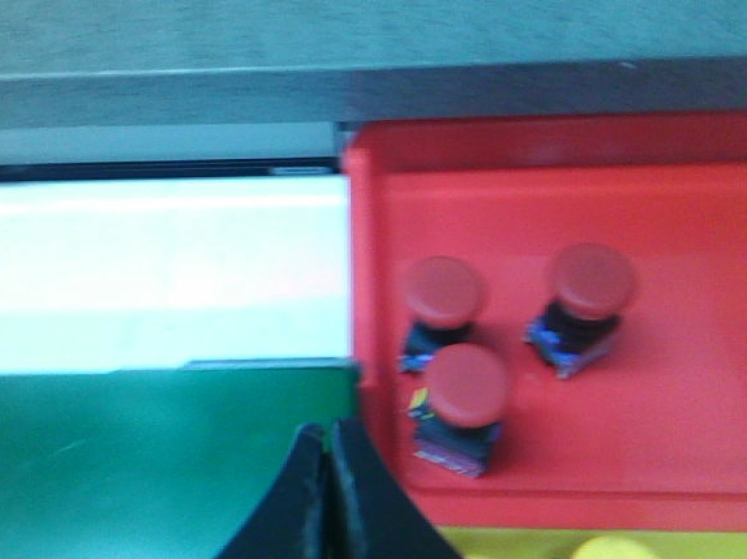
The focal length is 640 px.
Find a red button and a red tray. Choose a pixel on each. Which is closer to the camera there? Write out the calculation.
Red button: at (443, 289), depth ≈ 29.6 cm
Red tray: at (630, 443), depth ≈ 32.9 cm
Comparison: 29.6 < 32.9
Closer to the camera: red button
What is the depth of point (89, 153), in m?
0.439
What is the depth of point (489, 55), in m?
0.350
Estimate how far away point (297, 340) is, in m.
0.376
